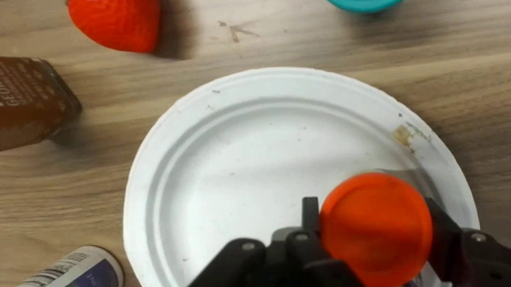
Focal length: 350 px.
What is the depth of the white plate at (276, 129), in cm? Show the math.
Actual span ~ 19.2 cm
Edges: (124, 212), (432, 131)
Span in the image = sqrt((432 - 124)**2 + (212 - 131)**2) = 318 px
Depth = focal length * actual span / span in the image = 350 * 19.2 / 318 = 21.1 cm
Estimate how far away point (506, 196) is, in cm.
19.6
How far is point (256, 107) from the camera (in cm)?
19.4
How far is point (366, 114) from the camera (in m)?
0.180
